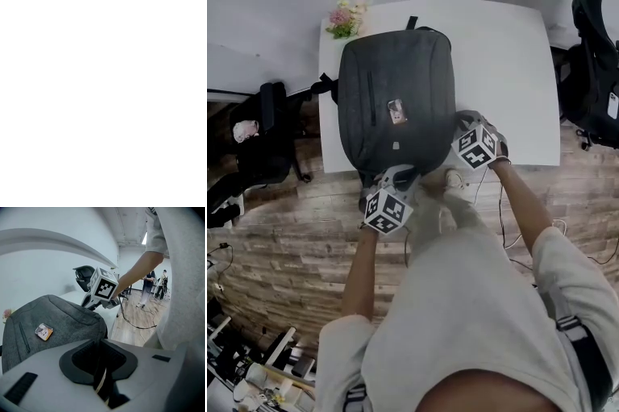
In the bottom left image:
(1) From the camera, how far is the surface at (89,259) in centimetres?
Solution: 108.7 centimetres.
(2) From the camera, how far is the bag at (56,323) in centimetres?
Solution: 16.3 centimetres.
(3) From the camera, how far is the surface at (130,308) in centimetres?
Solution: 189.3 centimetres.
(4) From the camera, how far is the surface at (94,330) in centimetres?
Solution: 14.9 centimetres.
